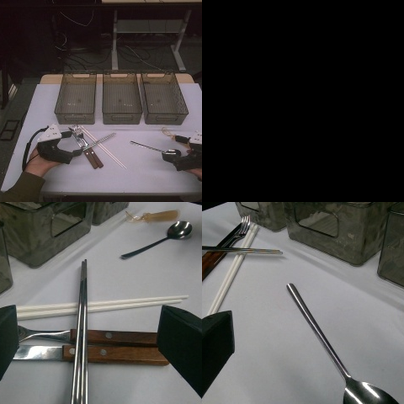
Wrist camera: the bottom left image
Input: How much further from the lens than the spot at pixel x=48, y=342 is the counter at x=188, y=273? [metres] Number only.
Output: 0.124
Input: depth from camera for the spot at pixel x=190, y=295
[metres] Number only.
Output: 0.264
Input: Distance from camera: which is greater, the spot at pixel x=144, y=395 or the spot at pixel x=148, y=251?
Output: spot at pixel x=148, y=251
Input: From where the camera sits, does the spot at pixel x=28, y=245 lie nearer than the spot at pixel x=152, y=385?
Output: nope
